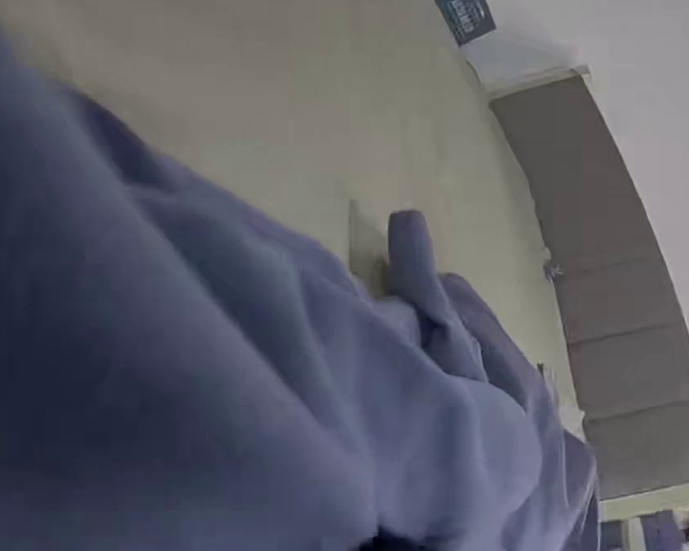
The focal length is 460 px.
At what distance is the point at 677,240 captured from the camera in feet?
6.61

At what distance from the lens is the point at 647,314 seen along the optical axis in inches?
32.40

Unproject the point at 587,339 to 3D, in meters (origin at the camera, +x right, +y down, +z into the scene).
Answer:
(0.499, 0.120, 0.856)

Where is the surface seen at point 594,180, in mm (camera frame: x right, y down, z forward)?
(595, -252, 1006)

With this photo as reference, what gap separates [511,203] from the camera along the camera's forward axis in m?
0.75

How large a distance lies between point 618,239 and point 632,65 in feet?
2.36

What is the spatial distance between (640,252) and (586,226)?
13.9 centimetres

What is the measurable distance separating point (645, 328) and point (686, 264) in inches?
77.42

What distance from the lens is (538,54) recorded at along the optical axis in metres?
1.21

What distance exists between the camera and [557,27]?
1.12 meters

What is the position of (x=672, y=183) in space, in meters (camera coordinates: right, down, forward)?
(1.385, -0.458, 1.649)

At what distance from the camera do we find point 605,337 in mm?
842

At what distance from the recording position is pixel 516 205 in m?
0.80

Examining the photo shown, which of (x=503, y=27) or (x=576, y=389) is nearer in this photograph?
(x=576, y=389)

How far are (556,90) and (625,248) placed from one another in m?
0.55

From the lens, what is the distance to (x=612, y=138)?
3.411 feet

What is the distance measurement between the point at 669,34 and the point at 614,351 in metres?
1.04

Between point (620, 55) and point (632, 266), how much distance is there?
761 millimetres

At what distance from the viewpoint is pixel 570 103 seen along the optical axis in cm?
114.1
